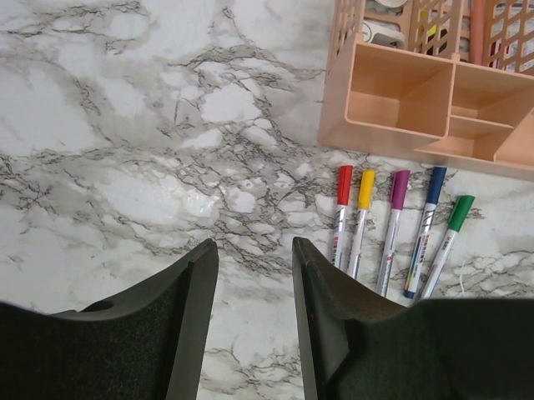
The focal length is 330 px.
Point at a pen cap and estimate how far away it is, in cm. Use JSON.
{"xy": [464, 202], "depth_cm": 33.6}
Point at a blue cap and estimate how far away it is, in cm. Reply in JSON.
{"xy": [438, 174], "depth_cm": 33.3}
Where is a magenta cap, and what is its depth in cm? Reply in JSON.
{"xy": [401, 177], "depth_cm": 33.0}
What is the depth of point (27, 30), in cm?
31.0
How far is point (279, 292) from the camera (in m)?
0.33
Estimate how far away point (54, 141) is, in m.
0.31
